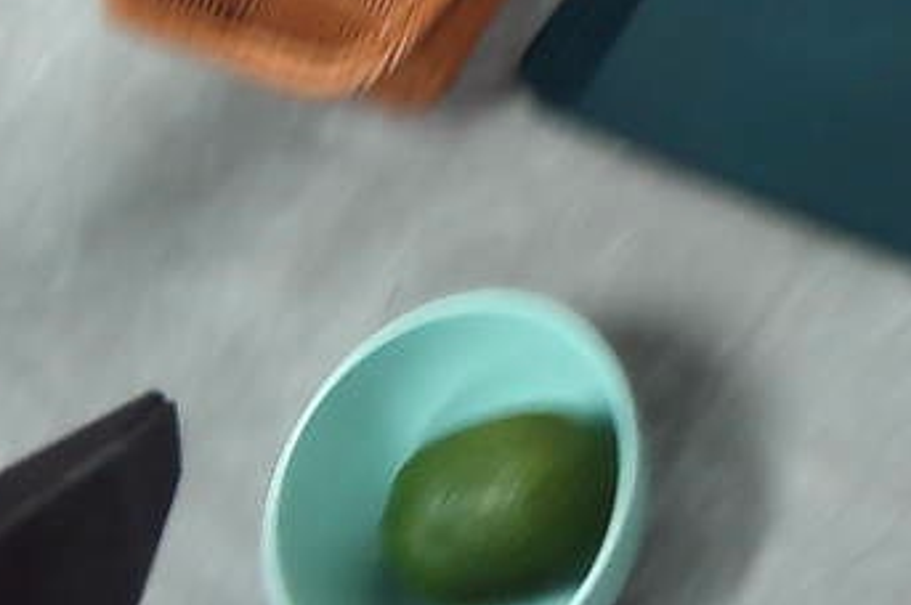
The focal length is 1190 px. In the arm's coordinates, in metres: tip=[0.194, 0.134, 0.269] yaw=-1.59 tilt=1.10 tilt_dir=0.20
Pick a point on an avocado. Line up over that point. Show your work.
Avocado: at (503, 505)
Spot straight below the gripper: below the picture
Offset right in the picture ≈ -0.118 m
Offset up in the picture ≈ 0.083 m
Picture right, in the arm's axes = (cos(yaw), sin(yaw)) = (cos(-1.59), sin(-1.59)) = (-0.019, -1.000)
Picture up, in the arm's axes = (-sin(yaw), cos(yaw)) = (1.000, -0.019)
Move = offset right × picture right + offset up × picture up = -0.118 × (-0.019, -1.000) + 0.083 × (1.000, -0.019) = (0.085, 0.116) m
New position = tip + move = (0.194, 0.134) + (0.085, 0.116) = (0.279, 0.250) m
Distance to move = √(0.085² + 0.116²) = 0.144 m
Lined up to begin with (within 0.02 m)? 0.144 ≥ 0.02, so no
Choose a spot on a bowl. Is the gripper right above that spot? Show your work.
Bowl: at (335, 494)
Spot straight below the gripper: below the picture
Offset right in the picture ≈ -0.181 m
Offset up in the picture ≈ 0.099 m
Picture right, in the arm's axes = (cos(yaw), sin(yaw)) = (cos(-1.59), sin(-1.59)) = (-0.019, -1.000)
Picture up, in the arm's axes = (-sin(yaw), cos(yaw)) = (1.000, -0.019)
Move = offset right × picture right + offset up × picture up = -0.181 × (-0.019, -1.000) + 0.099 × (1.000, -0.019) = (0.102, 0.179) m
New position = tip + move = (0.194, 0.134) + (0.102, 0.179) = (0.296, 0.313) m
Distance to move = √(0.102² + 0.179²) = 0.206 m
Lined up (within 0.02 m)? 0.206 ≥ 0.02, so no
